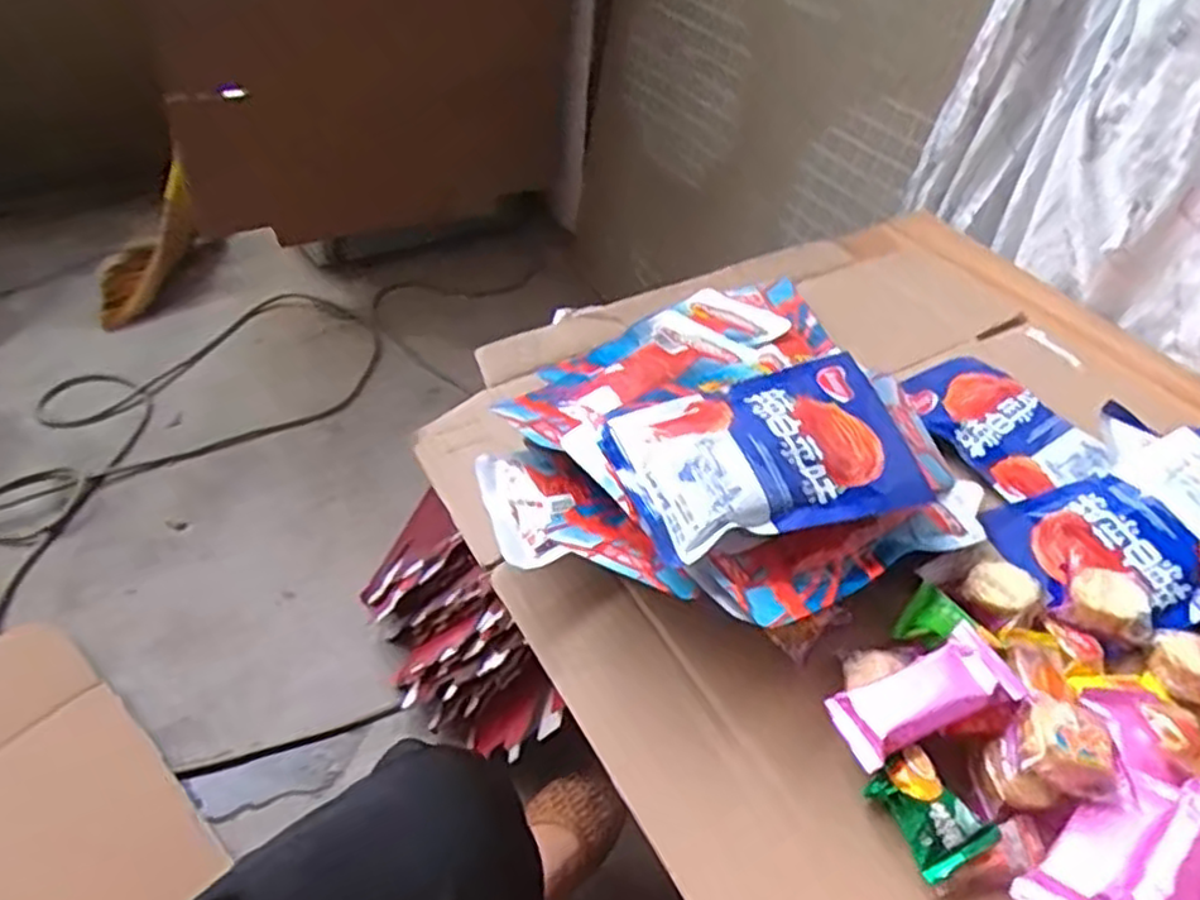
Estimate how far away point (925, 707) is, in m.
0.42
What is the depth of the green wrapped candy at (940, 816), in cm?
40.5
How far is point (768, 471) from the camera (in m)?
0.48
